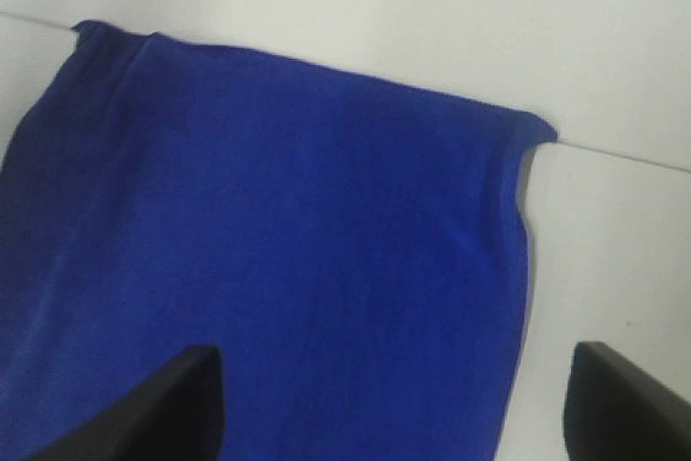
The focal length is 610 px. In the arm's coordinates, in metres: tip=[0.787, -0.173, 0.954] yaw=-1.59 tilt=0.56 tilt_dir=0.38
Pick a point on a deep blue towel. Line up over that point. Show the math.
Deep blue towel: pixel (311, 220)
Where the gripper would land: (476, 343)
Gap right in the picture ≈ -0.094 m
Gap up in the picture ≈ 0.069 m
Picture right, in the arm's axes = (cos(yaw), sin(yaw)) = (cos(-1.59), sin(-1.59)) = (-0.019, -1.000)
Picture up, in the arm's axes = (-sin(yaw), cos(yaw)) = (1.000, -0.019)
Move = gap right × picture right + gap up × picture up = -0.094 × (-0.019, -1.000) + 0.069 × (1.000, -0.019) = (0.071, 0.093) m
Target = tip + move = (0.787, -0.173) + (0.071, 0.093) = (0.858, -0.080) m
Distance to move = √(0.071² + 0.093²) = 0.117 m
Lined up before moving (within 0.02 m)? 0.117 ≥ 0.02, so no
